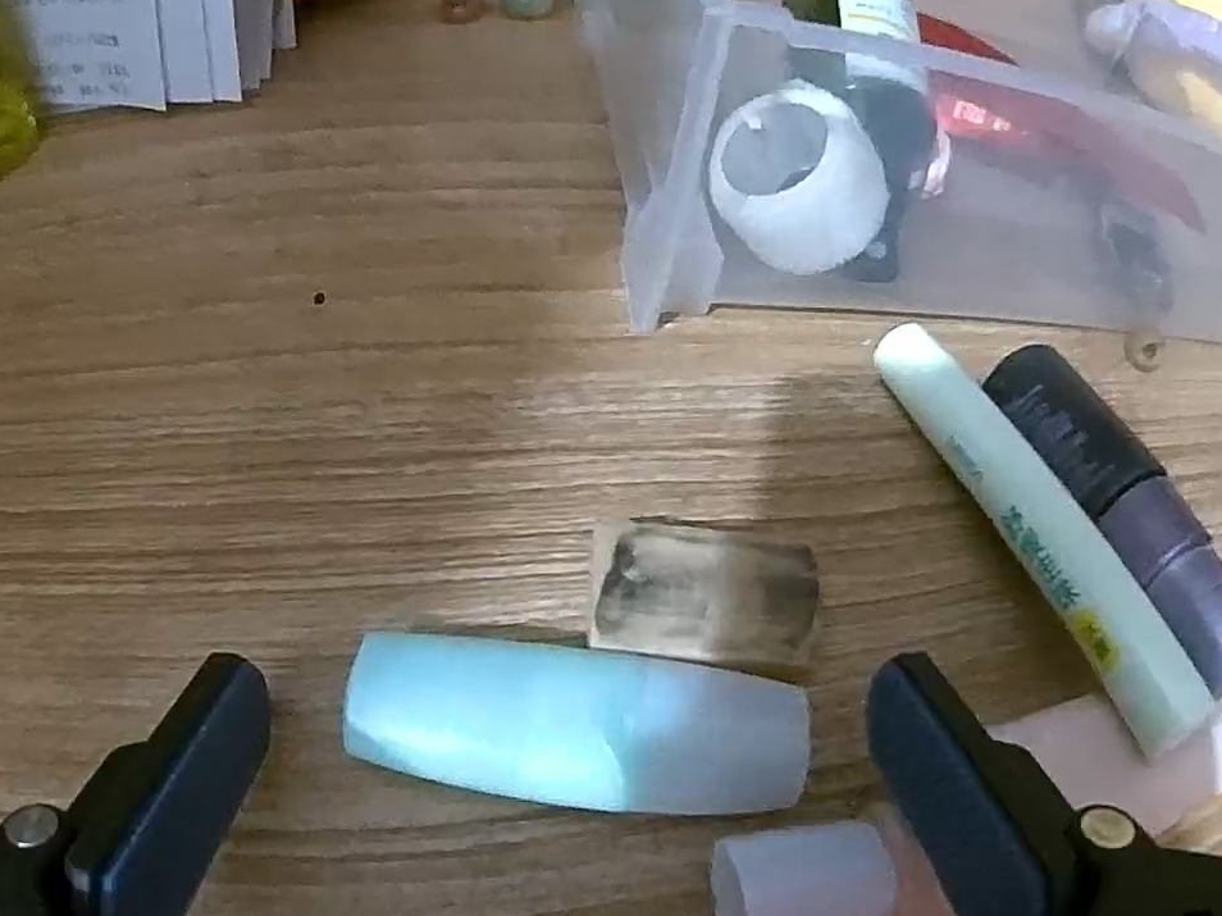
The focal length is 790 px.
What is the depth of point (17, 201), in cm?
18.4
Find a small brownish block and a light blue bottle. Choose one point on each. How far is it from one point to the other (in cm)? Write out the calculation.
Small brownish block: at (705, 600), depth ≈ 12.5 cm
Light blue bottle: at (570, 741), depth ≈ 10.7 cm
Gap in the image plane ≈ 2.8 cm
Depth gap = 12.5 − 10.7 = 1.8 cm
Total distance = √(gap in the image plane² + depth gap²) = √(2.8² + 1.8²) = 3.3 cm
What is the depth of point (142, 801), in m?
0.071
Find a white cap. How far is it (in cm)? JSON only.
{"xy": [807, 894], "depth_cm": 9.1}
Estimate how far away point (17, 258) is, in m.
0.172
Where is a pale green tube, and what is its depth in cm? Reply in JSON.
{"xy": [1031, 536], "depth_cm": 12.4}
